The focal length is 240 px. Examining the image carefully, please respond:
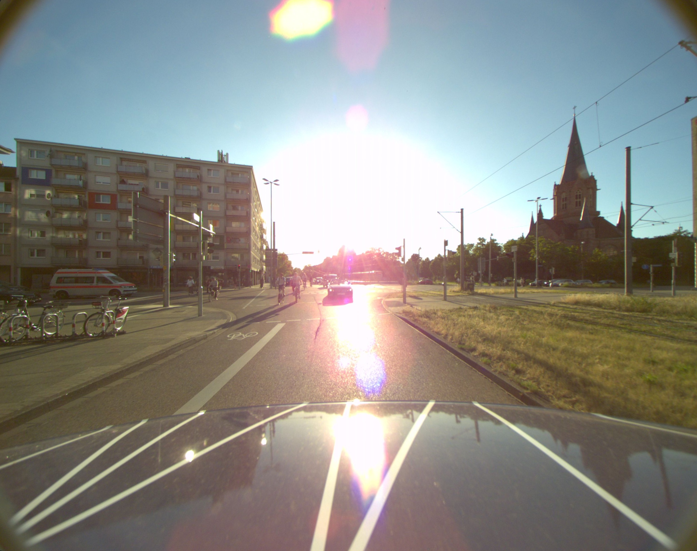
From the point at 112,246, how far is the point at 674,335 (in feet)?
178

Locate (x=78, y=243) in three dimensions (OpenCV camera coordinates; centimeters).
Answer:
(-3902, -500, 3524)

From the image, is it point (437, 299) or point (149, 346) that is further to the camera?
point (437, 299)

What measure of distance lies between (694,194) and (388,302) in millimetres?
47044

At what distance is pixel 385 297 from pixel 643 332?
42.5 feet

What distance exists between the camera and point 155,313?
12.1 meters

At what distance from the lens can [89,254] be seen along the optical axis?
36.4m

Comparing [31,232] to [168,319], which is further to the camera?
[31,232]

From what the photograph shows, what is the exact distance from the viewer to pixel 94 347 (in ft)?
19.7

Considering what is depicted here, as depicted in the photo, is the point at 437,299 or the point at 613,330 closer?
the point at 613,330

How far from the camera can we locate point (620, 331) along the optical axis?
22.6 ft

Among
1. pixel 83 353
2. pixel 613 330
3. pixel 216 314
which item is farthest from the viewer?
pixel 216 314

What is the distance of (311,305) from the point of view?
46.5ft

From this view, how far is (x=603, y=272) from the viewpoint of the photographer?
73.9 metres

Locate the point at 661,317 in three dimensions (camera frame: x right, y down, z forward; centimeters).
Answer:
(1115, 140, 877)

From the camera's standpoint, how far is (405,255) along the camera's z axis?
13.4 meters

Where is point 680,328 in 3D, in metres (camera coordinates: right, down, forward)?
(9.65, 1.46, 7.15)

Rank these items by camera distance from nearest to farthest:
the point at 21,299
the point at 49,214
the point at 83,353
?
the point at 83,353 → the point at 21,299 → the point at 49,214

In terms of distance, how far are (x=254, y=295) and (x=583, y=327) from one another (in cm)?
2118

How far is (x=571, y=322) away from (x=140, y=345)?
12845mm

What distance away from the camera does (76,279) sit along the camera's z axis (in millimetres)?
19740

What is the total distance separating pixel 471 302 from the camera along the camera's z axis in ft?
48.4

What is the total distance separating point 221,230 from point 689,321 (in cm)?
4751
